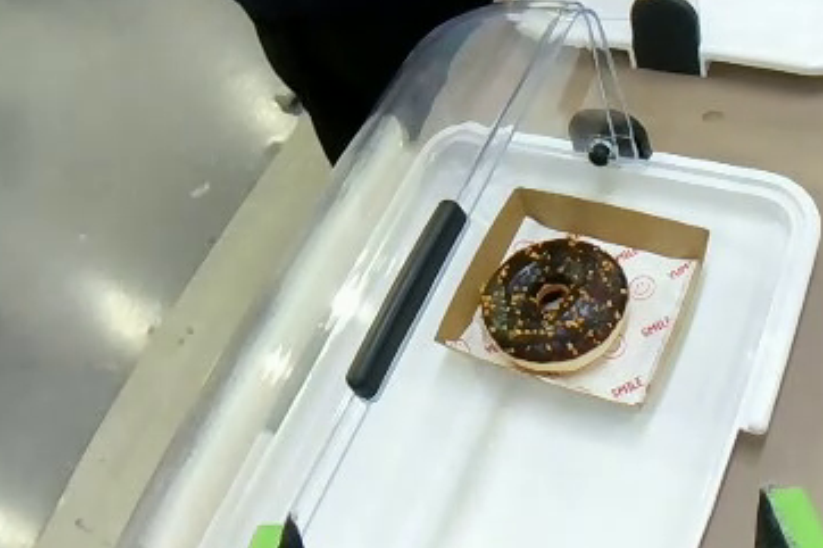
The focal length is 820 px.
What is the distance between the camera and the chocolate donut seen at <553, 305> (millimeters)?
512 millimeters
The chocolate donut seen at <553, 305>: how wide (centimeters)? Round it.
9 centimeters
